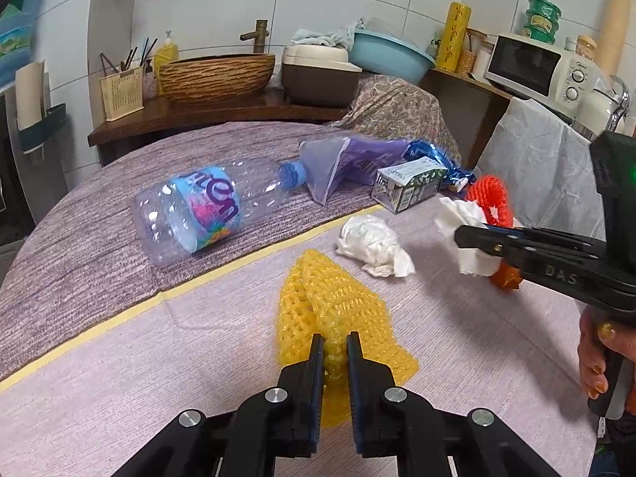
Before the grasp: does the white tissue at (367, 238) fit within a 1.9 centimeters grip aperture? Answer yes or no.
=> No.
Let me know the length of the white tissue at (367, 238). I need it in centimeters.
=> Roughly 8.0 centimeters at its longest.
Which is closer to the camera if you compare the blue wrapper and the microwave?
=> Looks like the blue wrapper.
